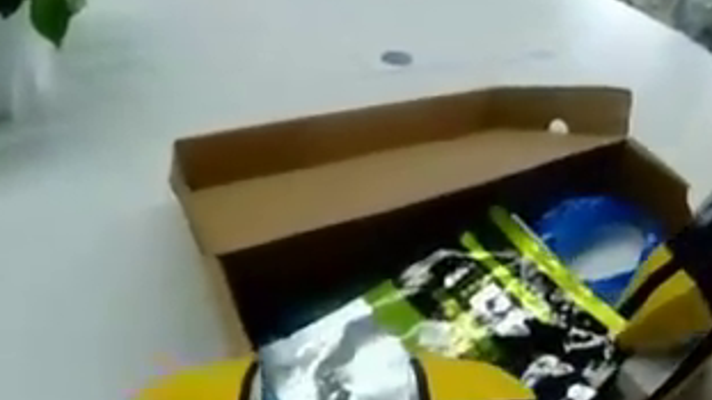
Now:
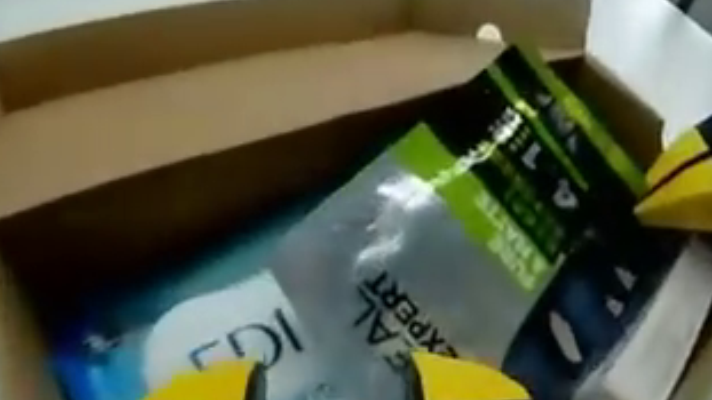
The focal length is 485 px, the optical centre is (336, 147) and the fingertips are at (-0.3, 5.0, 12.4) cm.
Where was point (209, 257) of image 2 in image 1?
[338, 297]
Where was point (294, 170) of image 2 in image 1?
[406, 232]
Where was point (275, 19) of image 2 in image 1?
[393, 122]
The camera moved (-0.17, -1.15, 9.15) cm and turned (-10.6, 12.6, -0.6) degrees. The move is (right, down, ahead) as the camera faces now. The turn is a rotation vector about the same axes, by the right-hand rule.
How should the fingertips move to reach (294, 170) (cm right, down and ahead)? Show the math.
Same point in image 1: (406, 232)
Lens distortion: small
Corrected for the turn = (406, 232) rotated by (10.6, -12.6, 0.6) degrees = (298, 141)
Parallax in y = 141 − 170 = -29 px
Pixels from centre = 141 − 147 = -6 px
Depth = (focal length × move down − pixels from centre × move ahead) ÷ parallax = (485 × (-1.15) − (-6) × 9.15) ÷ (-29) = (-557.75 − (-54.9)) ÷ (-29) = -502.85 ÷ (-29) = 17.3 cm
Right of the camera = (x − centre x) × depth ÷ focal length = (294 − 336) × 17.3 ÷ 485 = -1.5 cm
Down from the camera = (y − centre y) × depth ÷ focal length = (170 − 147) × 17.3 ÷ 485 = 0.8 cm
From the fingertips = (right, down, depth) − fingertips = (-1.5, 0.8, 17.3) − (-0.3, 5.0, 12.4) = (-1.2, -4.2, 4.9) cm
Between the fingers? no
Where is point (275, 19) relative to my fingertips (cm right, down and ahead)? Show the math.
Same point in image 1: (393, 122)
Lens distortion: too large to triangulate
Estimated depth ≈ 30.3 cm
Right of the camera ≈ -3.9 cm
Down from the camera ≈ -8.3 cm
From the fingertips = (right, down, depth) − fingertips = (-3.9, -8.3, 30.3) − (-0.3, 5.0, 12.4) = (-3.6, -13.3, 17.9) cm
Between the fingers? no
